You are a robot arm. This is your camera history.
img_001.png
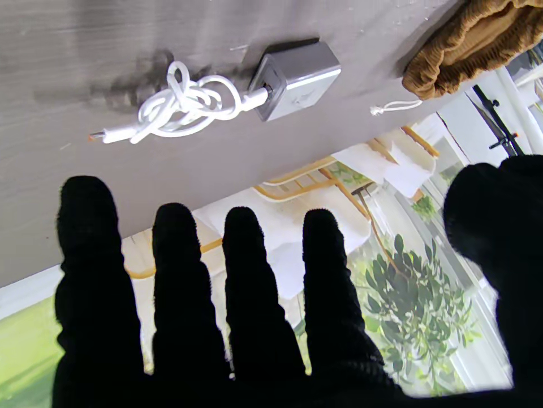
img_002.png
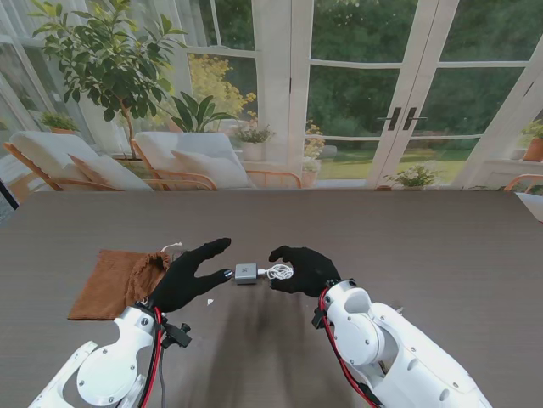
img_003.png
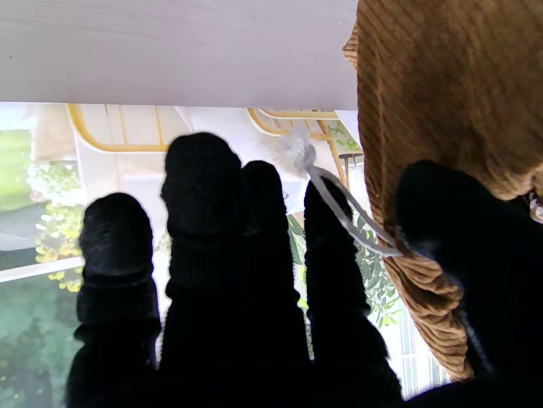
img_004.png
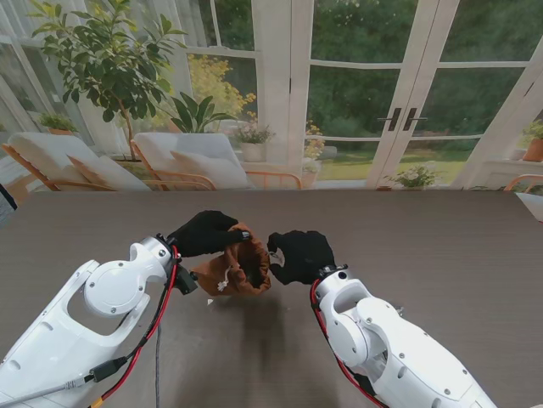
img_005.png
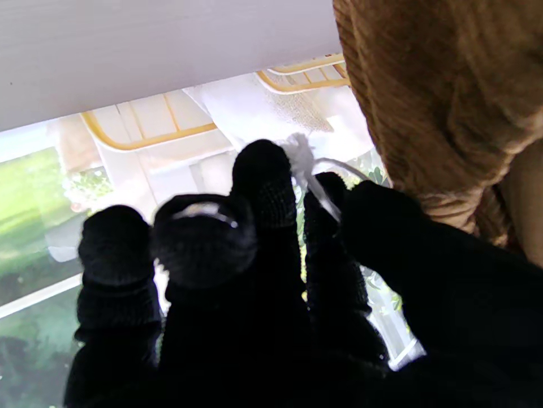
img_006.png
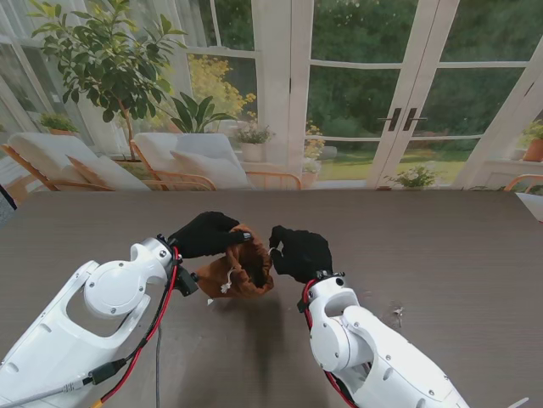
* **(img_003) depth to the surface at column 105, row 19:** 9 inches
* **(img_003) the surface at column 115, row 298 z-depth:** 4 inches
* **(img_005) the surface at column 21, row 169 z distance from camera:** 14 inches
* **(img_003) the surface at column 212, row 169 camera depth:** 3 inches
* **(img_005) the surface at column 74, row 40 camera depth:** 10 inches
